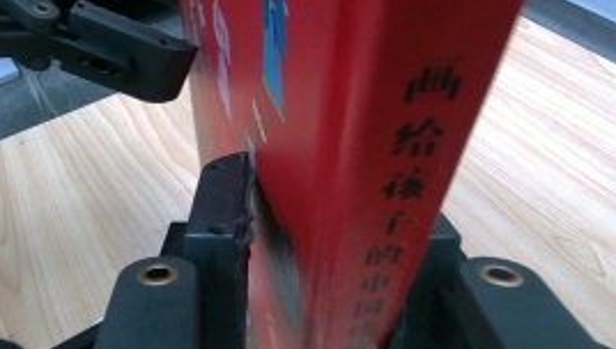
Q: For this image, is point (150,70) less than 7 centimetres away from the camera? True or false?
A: false
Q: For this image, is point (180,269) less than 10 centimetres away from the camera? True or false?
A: true
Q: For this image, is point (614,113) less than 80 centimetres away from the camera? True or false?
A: true
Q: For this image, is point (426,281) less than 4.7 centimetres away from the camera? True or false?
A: false
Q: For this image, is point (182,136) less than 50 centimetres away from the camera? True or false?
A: true
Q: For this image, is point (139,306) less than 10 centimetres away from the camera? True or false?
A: true
